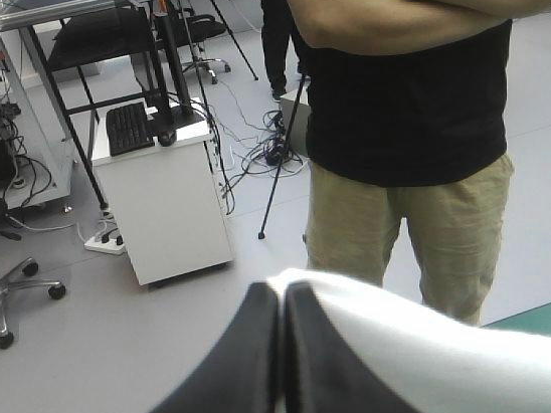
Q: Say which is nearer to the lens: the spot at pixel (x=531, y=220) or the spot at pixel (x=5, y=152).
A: the spot at pixel (x=531, y=220)
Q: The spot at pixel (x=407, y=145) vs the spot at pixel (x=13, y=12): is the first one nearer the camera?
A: yes
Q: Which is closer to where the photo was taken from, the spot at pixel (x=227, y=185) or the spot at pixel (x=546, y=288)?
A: the spot at pixel (x=546, y=288)
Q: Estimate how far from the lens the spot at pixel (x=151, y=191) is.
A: 1.81m
